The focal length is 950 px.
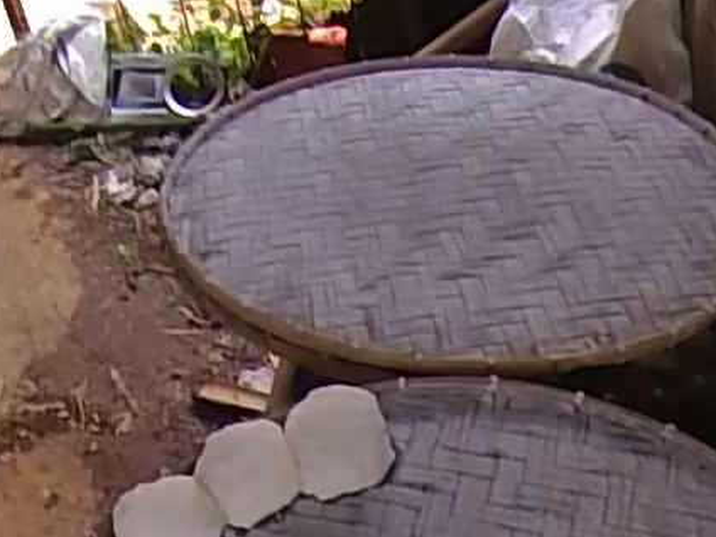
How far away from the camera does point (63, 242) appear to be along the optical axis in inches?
74.84

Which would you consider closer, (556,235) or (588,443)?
(588,443)

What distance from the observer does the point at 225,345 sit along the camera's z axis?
1727mm

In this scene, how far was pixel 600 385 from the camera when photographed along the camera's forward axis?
0.89m

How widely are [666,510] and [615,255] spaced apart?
330mm

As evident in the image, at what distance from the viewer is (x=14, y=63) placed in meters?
2.13

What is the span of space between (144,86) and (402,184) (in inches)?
43.23

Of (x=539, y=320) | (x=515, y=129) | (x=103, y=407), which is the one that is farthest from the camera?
(x=103, y=407)

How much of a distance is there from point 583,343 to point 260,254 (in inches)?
13.36

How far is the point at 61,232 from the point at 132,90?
1.141ft

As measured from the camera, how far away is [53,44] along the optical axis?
2049mm

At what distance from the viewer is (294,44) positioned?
6.495 feet

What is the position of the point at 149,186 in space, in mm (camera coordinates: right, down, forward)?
(-432, -170, 1989)

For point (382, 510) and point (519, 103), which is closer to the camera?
point (382, 510)

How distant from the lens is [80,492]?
1534 mm

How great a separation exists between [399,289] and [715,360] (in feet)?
1.05

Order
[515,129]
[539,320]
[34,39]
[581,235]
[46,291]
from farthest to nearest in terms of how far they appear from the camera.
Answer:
[34,39], [46,291], [515,129], [581,235], [539,320]

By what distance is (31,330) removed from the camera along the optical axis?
175.9 centimetres

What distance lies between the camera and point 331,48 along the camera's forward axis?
190.1 centimetres

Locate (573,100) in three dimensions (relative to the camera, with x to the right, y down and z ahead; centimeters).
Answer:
(29.2, -22.7, 128.4)

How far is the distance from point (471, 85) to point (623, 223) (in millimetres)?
374

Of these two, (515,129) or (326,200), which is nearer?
(326,200)

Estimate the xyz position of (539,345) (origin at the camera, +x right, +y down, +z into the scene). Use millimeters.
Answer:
(174, 74, 906)
